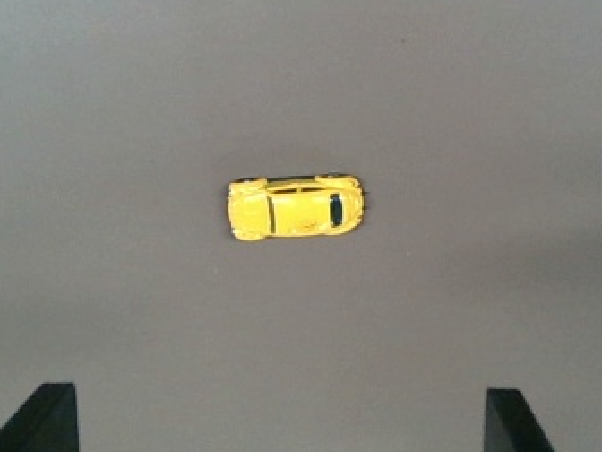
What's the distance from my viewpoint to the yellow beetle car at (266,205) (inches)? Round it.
21in.
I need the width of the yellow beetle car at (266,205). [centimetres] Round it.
4cm.
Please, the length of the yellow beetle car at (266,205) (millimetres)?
103mm.
